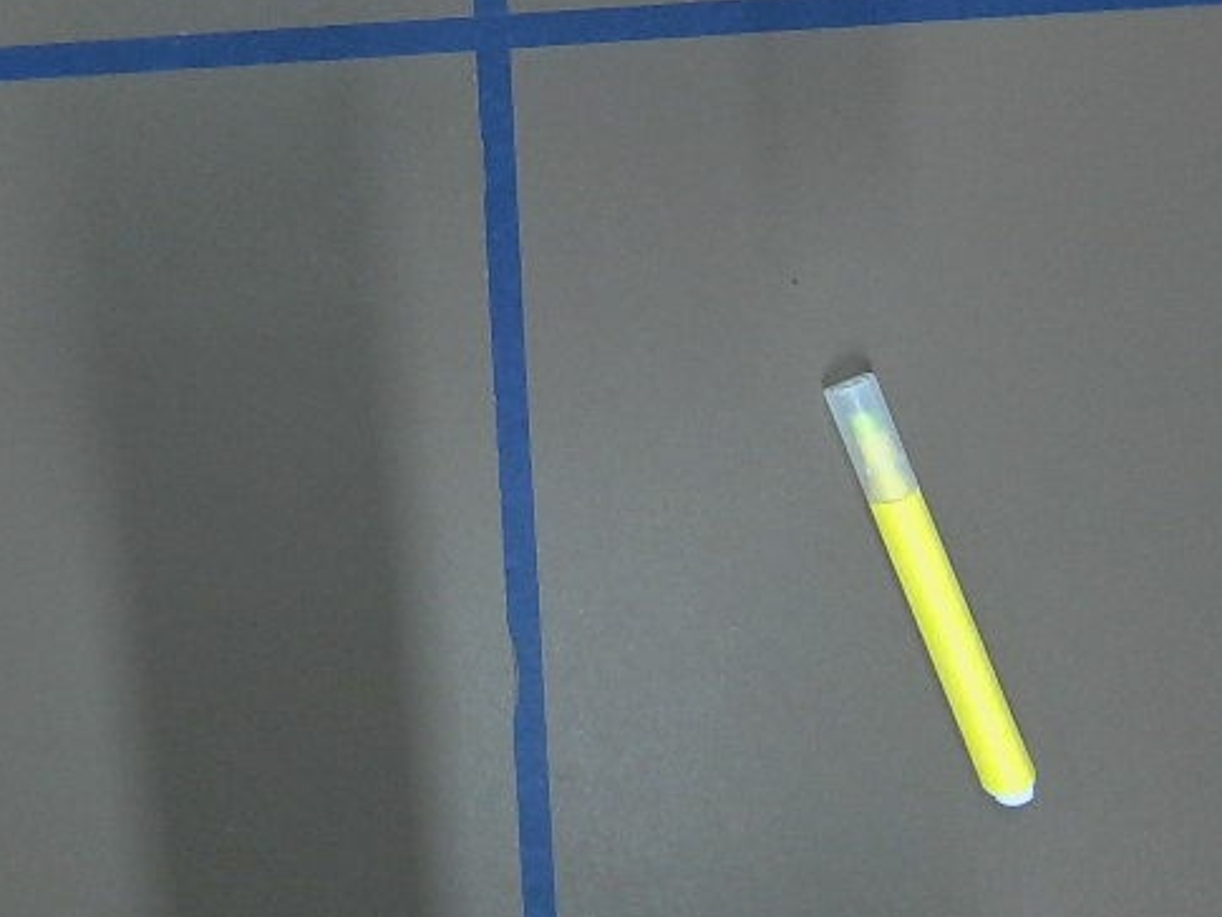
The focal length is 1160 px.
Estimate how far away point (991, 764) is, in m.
0.349
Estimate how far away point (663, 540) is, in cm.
35.5
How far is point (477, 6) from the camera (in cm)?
34.6
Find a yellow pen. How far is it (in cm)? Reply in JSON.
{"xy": [855, 401], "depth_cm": 34.4}
